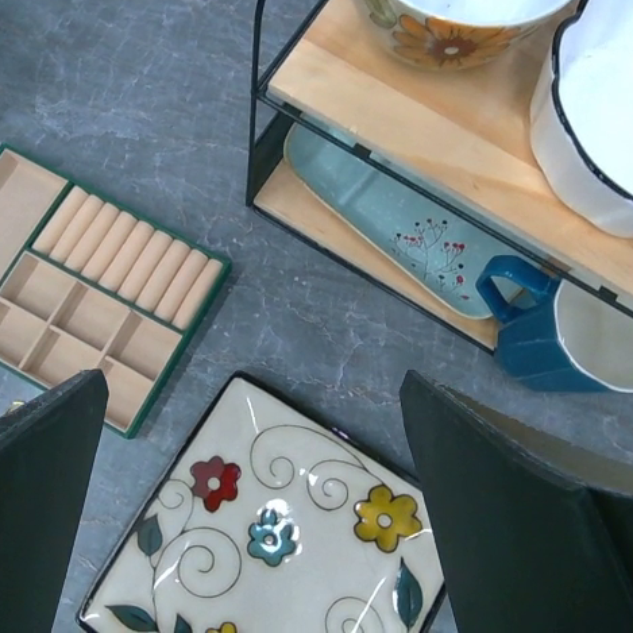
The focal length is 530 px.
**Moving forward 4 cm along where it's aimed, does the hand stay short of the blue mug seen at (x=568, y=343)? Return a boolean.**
true

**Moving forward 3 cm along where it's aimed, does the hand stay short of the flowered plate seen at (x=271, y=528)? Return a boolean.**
true

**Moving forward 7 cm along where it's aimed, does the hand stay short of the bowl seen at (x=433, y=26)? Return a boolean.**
true

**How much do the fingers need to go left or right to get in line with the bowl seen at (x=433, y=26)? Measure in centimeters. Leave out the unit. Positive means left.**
-8.0

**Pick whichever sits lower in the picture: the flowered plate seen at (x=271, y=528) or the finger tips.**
the flowered plate seen at (x=271, y=528)

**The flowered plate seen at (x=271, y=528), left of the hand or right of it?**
right

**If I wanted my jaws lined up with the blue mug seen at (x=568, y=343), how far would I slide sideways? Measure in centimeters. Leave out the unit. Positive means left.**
-18.1

